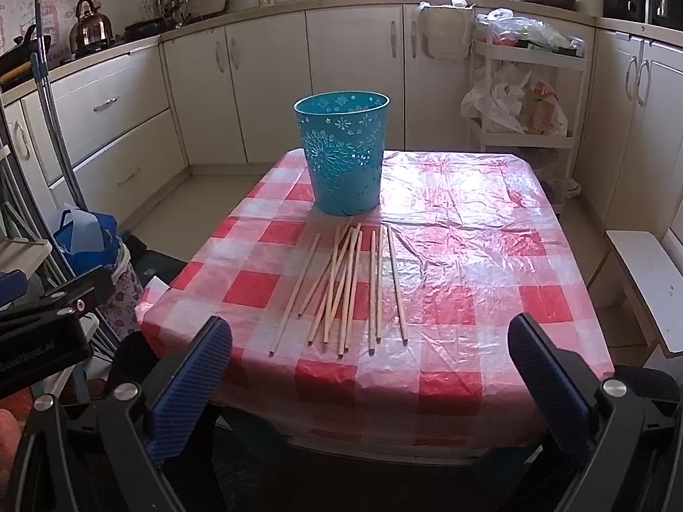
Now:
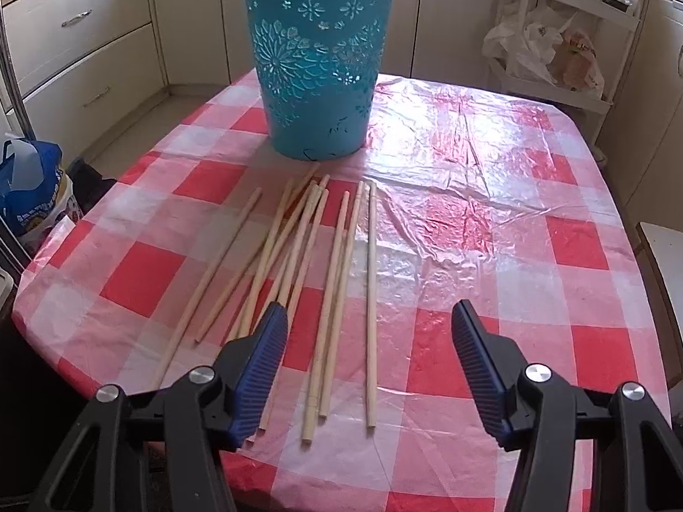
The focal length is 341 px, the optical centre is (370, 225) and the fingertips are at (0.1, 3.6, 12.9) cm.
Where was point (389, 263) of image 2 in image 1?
[404, 266]
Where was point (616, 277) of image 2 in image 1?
[552, 258]
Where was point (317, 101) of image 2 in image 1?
[349, 177]
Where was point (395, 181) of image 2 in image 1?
[402, 222]
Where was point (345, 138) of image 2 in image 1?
[368, 199]
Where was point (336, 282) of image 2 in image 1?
[376, 277]
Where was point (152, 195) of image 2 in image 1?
[244, 243]
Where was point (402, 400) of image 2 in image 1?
[420, 328]
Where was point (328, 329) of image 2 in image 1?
[375, 299]
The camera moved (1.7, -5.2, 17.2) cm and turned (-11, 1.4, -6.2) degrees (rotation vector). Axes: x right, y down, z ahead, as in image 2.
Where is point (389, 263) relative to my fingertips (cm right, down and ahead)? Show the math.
Match in image 1: (404, 266)
Lens distortion: small
With the camera's turn undone = (404, 266) rotated by (11, -1.4, 6.2) degrees = (394, 203)
Shift in y = 203 - 263 = -60 px
Pixels from centre = 203 - 225 = -22 px
Depth = (focal length * move down - pixels from centre * move ahead) / shift = (341 * (-5.2) - (-22) * 17.2) / (-60) = (-1773.2 - (-378.4)) / (-60) = -1394.8 / (-60) = 23.2 cm
Right of the camera = (x - centre x) * depth / focal length = (389 - 370) * 23.2 / 341 = 1.3 cm
Down from the camera = (y - centre y) * depth / focal length = (263 - 225) * 23.2 / 341 = 2.6 cm
From the fingertips = (right, down, depth) - fingertips = (1.3, 2.6, 23.2) - (0.1, 3.6, 12.9) = (1.2, -1.0, 10.3) cm
Between the fingers? no
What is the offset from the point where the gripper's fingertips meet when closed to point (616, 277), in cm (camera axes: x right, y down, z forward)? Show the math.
Match in image 1: (552, 258)
Lens distortion: too large to triangulate
Depth ≈ 22.8 cm
Right of the camera ≈ 20.6 cm
Down from the camera ≈ 4.4 cm
From the fingertips = (right, down, depth) - fingertips = (20.6, 4.4, 22.8) - (0.1, 3.6, 12.9) = (20.5, 0.8, 9.9) cm
Between the fingers? no
